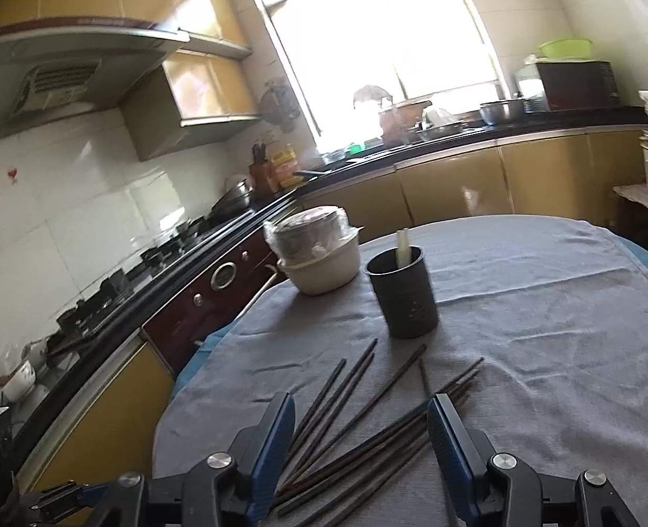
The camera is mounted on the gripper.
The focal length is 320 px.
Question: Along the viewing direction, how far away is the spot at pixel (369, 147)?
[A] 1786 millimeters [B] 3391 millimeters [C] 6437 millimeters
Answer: A

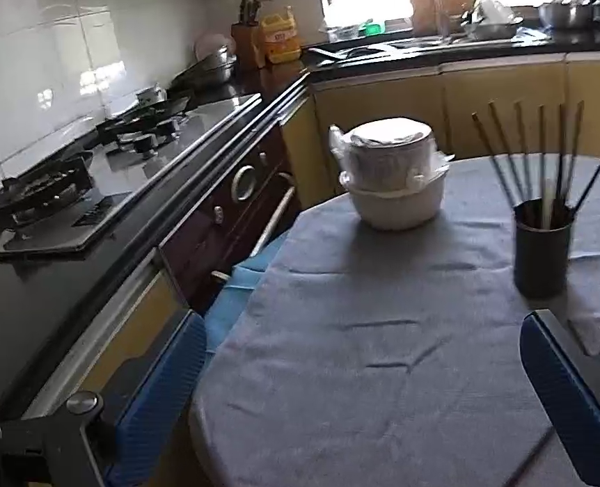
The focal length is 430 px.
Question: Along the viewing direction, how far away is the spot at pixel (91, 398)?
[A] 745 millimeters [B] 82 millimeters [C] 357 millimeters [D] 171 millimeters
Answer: B

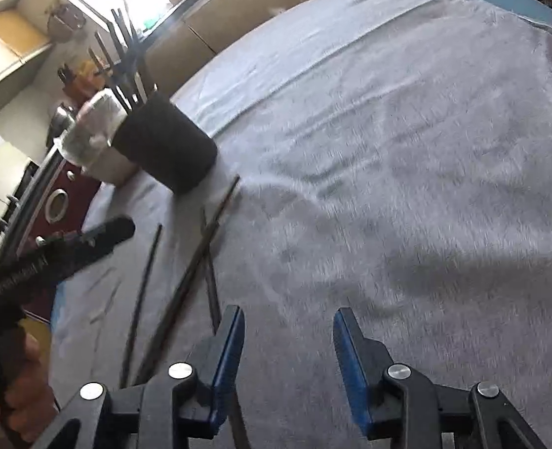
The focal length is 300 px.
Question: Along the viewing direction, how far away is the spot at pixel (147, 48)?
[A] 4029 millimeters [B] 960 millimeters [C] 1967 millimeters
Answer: B

